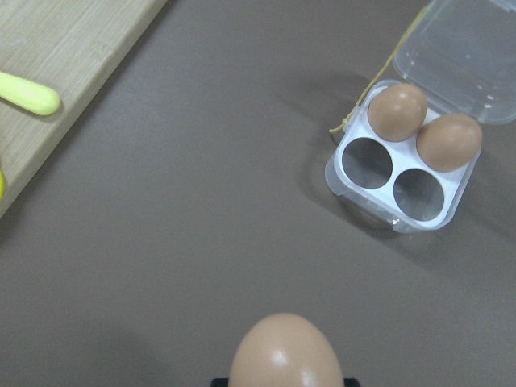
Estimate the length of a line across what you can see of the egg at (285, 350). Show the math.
Physical size ~ 3.6 cm
Endpoints: (237, 350), (332, 350)
Size in pixels = 332 - 237 = 95 px
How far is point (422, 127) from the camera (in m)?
0.30
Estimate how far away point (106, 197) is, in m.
0.29
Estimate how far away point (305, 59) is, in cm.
34.4
